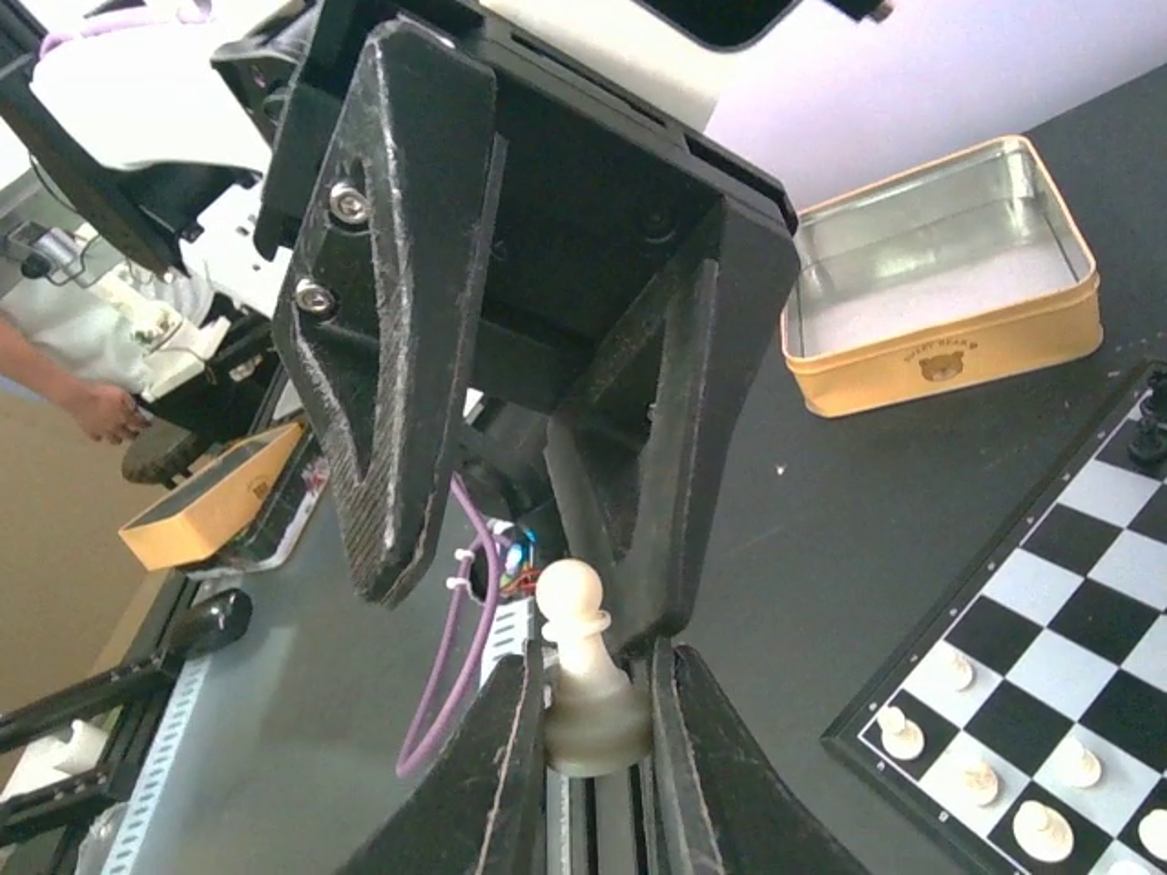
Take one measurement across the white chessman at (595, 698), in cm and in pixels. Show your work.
Physical size ≈ 2.5 cm
Opposite edges: (586, 564), (600, 773)
Apparent size = √((600 - 586)² + (773 - 564)²) = 209 px
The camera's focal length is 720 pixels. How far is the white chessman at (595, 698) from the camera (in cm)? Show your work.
Distance = focal length × physical size / apparent size = 720 × 2.5 / 209 = 8.6 cm
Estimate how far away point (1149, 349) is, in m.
0.41
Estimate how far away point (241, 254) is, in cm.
41.3
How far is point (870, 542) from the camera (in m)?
0.42
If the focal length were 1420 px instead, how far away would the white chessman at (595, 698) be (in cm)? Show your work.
Distance = focal length × physical size / apparent size = 1420 × 2.5 / 209 = 17.0 cm
